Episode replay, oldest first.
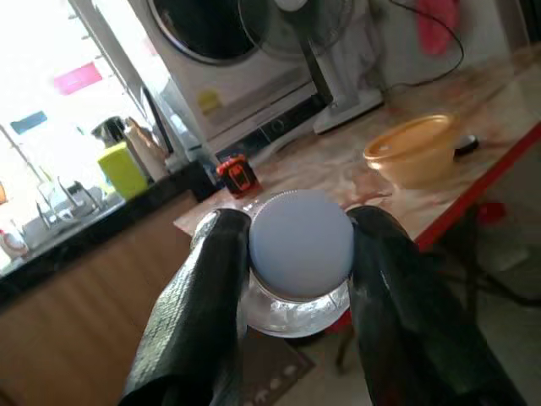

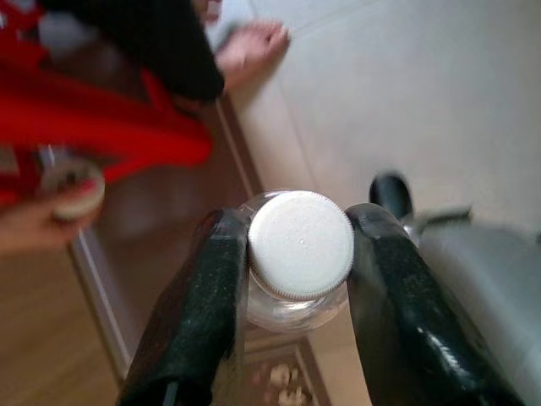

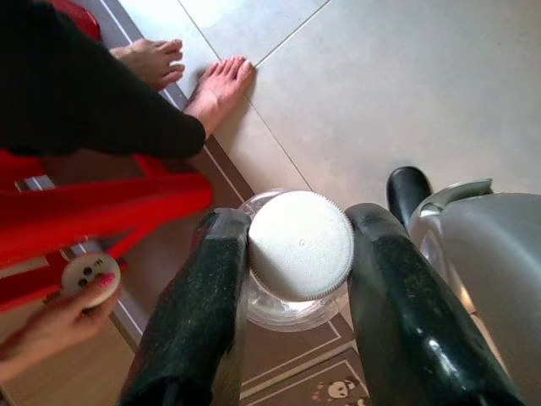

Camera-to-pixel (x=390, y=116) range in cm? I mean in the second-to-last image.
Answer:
61.4
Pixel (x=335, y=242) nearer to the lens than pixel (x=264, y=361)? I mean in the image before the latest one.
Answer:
yes
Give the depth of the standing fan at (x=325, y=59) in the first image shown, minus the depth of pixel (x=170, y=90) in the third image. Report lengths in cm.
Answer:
44.4
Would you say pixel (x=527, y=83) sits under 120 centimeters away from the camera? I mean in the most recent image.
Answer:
yes
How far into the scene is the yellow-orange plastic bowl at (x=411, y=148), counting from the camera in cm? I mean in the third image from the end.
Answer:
41.4
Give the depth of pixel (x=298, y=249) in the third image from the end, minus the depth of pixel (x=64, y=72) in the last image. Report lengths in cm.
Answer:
-19.0
